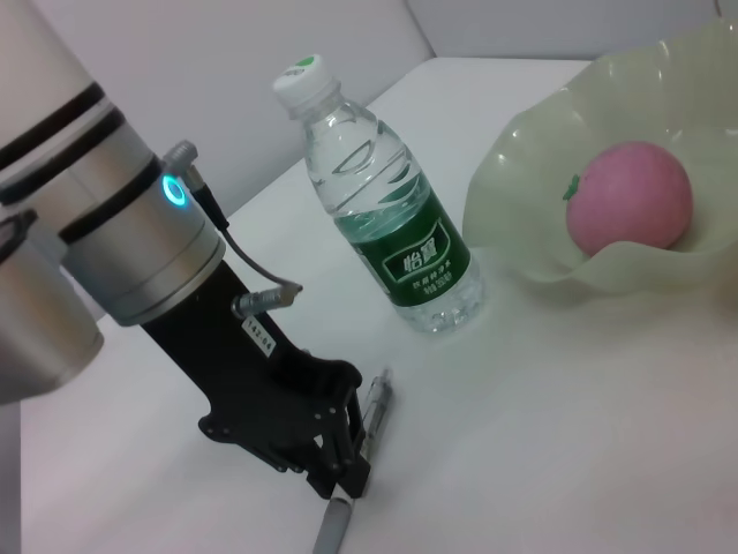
Operator: the bottle at column 388, row 225 broader than 9 centimeters
(Y/N)
Robot: N
Operator: Quick question, how long is the bottle at column 388, row 225?
Robot: Roughly 17.9 centimeters at its longest.
Operator: How far does the camera sit from the bottle at column 388, row 225?
Robot: Somewhere near 38.8 centimeters.
